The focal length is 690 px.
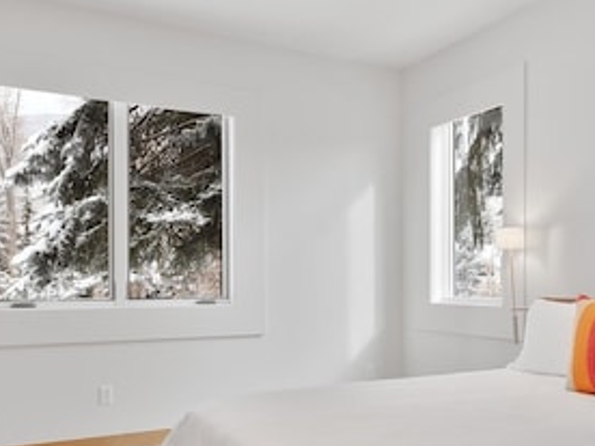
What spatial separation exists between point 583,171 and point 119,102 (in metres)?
2.85

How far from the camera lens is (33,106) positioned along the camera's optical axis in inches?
179

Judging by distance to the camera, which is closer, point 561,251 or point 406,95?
point 561,251

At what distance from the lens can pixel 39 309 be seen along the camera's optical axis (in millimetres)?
4334

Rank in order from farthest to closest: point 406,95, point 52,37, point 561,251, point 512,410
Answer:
point 406,95 > point 52,37 > point 561,251 > point 512,410

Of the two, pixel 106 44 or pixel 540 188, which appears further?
pixel 106 44

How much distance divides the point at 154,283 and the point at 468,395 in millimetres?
2603

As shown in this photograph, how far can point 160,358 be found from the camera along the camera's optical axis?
4567 millimetres

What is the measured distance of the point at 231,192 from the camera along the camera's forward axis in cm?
487

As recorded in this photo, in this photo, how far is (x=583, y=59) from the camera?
3.63 metres

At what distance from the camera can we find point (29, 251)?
4.45m

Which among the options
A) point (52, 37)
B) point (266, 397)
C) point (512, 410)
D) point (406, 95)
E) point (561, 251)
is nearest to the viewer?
point (512, 410)

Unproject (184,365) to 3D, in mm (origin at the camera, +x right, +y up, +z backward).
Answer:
(-710, -934, -4617)

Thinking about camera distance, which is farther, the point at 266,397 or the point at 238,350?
the point at 238,350

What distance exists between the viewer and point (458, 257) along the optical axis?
15.9 feet

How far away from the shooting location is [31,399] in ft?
14.0

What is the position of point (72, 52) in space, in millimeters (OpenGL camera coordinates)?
(-1293, 991, -4527)

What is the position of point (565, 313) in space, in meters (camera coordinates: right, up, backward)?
(1.29, -0.43, -3.14)

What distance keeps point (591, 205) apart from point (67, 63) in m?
3.17

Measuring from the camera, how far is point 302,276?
5.00 metres

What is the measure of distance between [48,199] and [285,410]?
263cm

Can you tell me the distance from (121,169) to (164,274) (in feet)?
2.35

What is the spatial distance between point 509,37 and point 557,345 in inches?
81.8
